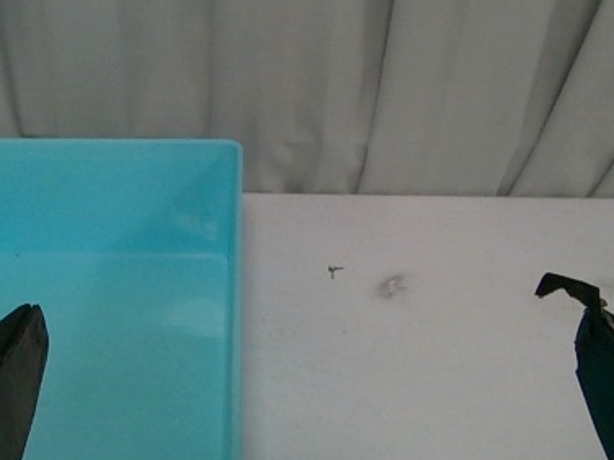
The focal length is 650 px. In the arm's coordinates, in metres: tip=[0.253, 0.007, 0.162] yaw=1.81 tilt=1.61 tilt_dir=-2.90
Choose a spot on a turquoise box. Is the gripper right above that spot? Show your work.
Turquoise box: pixel (209, 263)
Where the gripper would land: below the image
Offset right in the image ≈ -0.026 m
Offset up in the image ≈ 0.346 m
Image right, in the arm's axes = (cos(yaw), sin(yaw)) = (cos(1.81), sin(1.81)) = (-0.237, 0.972)
Image up, in the arm's axes = (-sin(yaw), cos(yaw)) = (-0.972, -0.237)
Move = offset right × image right + offset up × image up = -0.026 × (-0.237, 0.972) + 0.346 × (-0.972, -0.237) = (-0.330, -0.107) m
Target = tip + move = (0.253, 0.007) + (-0.330, -0.107) = (-0.077, -0.100) m
Distance to move = √((-0.330)² + (-0.107)²) = 0.347 m
Lined up (within 0.02 m)? 0.347 ≥ 0.02, so no
